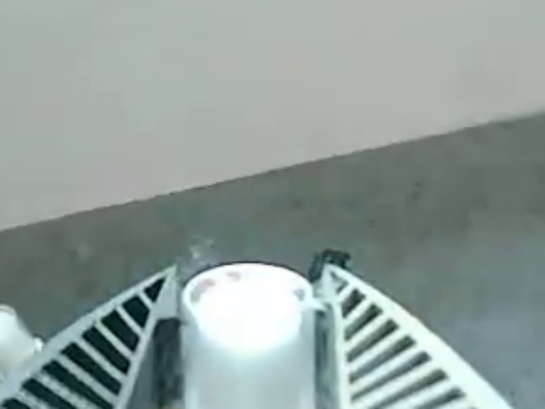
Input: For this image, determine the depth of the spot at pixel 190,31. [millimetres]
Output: 519 mm.
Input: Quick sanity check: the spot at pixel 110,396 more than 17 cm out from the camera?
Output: No.
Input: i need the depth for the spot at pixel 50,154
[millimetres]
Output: 535 mm.
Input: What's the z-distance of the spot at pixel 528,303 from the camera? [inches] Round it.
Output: 23 in.
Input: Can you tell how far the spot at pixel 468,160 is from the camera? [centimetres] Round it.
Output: 68 cm.
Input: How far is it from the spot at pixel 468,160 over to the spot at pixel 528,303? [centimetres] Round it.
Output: 14 cm.
